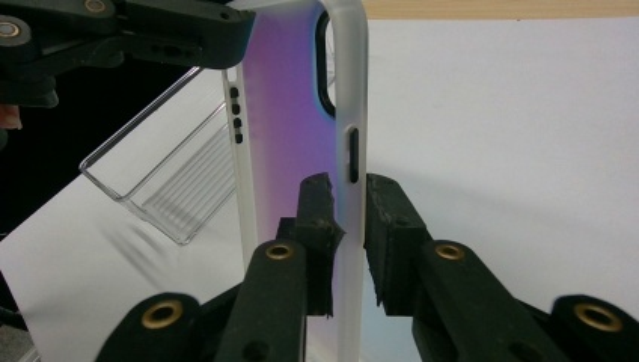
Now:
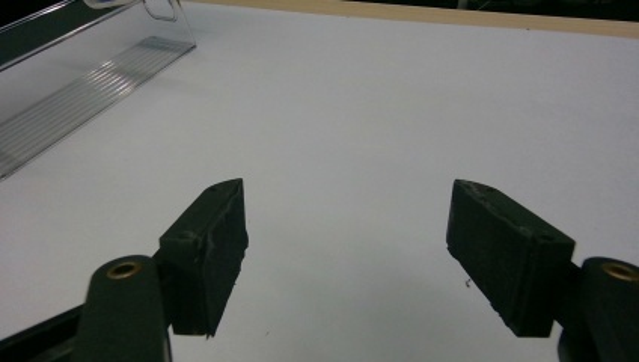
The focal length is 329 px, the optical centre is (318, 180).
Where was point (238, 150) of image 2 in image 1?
[435, 217]
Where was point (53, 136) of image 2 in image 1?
[220, 192]
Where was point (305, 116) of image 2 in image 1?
[510, 170]
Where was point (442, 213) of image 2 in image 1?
out of view
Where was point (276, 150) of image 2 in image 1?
[487, 219]
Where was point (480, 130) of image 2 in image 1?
out of view
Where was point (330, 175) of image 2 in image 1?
[582, 264]
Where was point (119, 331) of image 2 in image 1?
on the gripper
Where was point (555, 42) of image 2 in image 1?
out of view
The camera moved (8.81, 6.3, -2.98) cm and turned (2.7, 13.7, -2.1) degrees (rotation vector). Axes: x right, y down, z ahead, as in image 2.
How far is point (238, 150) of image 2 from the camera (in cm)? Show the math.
Match in image 1: (435, 217)
Lens distortion: small
Without the rotation = (435, 217) rotated by (-2.7, -13.7, 2.1) degrees = (351, 233)
Shift in x = 351 − 238 = 113 px
Pixels from centre = 351 − 318 = 33 px
Depth = (focal length × move right − pixels from centre × move ahead) ÷ shift = (329 × 8.81 − 33 × (-2.98)) ÷ 113 = (2898.49 − (-98.34)) ÷ 113 = 2996.83 ÷ 113 = 26.5 cm
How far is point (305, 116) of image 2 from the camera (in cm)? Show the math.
Match in image 1: (510, 170)
Lens distortion: small
Without the rotation = (510, 170) rotated by (-2.7, -13.7, 2.1) degrees = (416, 191)
Shift in x = 416 − 305 = 111 px
Pixels from centre = 416 − 318 = 98 px
Depth = (focal length × move right − pixels from centre × move ahead) ÷ shift = (329 × 8.81 − 98 × (-2.98)) ÷ 111 = (2898.49 − (-292.04)) ÷ 111 = 3190.53 ÷ 111 = 28.7 cm
